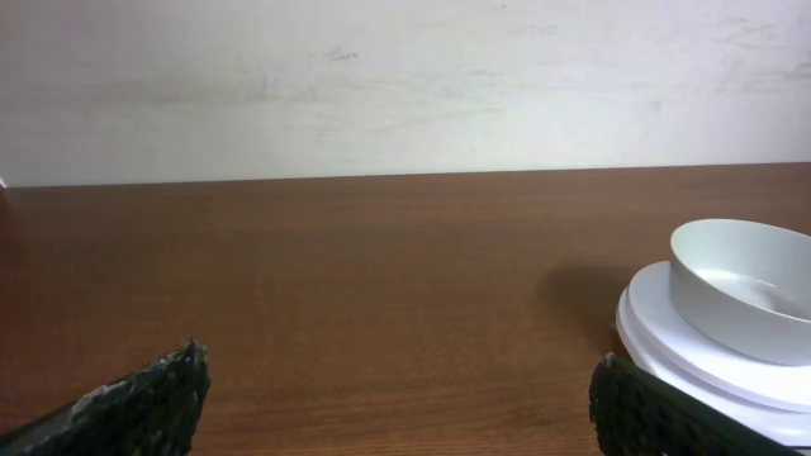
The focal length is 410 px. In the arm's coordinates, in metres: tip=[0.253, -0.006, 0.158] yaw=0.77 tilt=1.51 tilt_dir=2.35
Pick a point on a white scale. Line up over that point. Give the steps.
White scale: pixel (755, 390)
Going straight down, the gripper lands: below the picture
Gap right in the picture ≈ 0.212 m
Gap up in the picture ≈ 0.104 m
Picture right, in the arm's axes = (cos(yaw), sin(yaw)) = (cos(0.77), sin(0.77)) = (0.718, 0.696)
Picture up, in the arm's axes = (-sin(yaw), cos(yaw)) = (-0.696, 0.718)
Move = gap right * picture right + gap up * picture up = 0.212 * (0.718, 0.696) + 0.104 * (-0.696, 0.718) = (0.080, 0.222) m
New position = tip + move = (0.253, -0.006) + (0.080, 0.222) = (0.333, 0.216) m
Distance to move = sqrt(0.080^2 + 0.222^2) = 0.236 m
Lined up already (within 0.02 m)? 0.236 >= 0.02, so no
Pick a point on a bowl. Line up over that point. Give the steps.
Bowl: pixel (739, 260)
Going straight down, the gripper lands: below the picture
Gap right in the picture ≈ 0.263 m
Gap up in the picture ≈ 0.205 m
Picture right, in the arm's axes = (cos(yaw), sin(yaw)) = (cos(0.77), sin(0.77)) = (0.718, 0.696)
Picture up, in the arm's axes = (-sin(yaw), cos(yaw)) = (-0.696, 0.718)
Move = gap right * picture right + gap up * picture up = 0.263 * (0.718, 0.696) + 0.205 * (-0.696, 0.718) = (0.046, 0.330) m
New position = tip + move = (0.253, -0.006) + (0.046, 0.330) = (0.299, 0.324) m
Distance to move = sqrt(0.046^2 + 0.330^2) = 0.333 m
Lined up already (within 0.02 m)? 0.333 >= 0.02, so no
